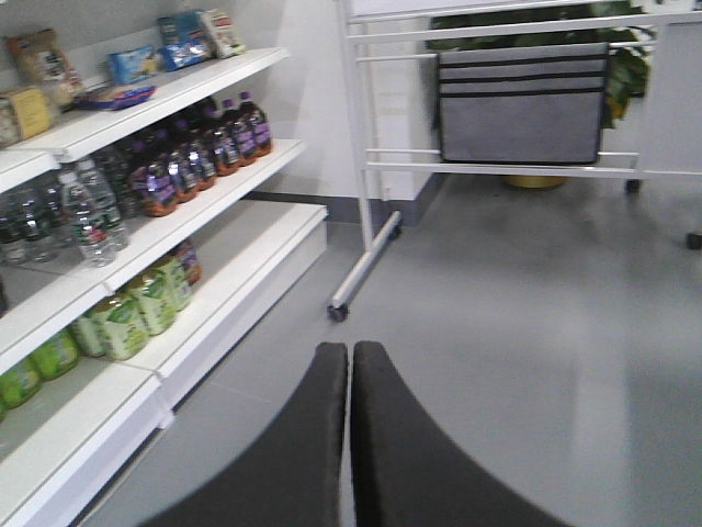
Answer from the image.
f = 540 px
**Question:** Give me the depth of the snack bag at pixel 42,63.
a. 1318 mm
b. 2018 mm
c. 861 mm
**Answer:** a

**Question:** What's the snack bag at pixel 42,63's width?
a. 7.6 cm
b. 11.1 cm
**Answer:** b

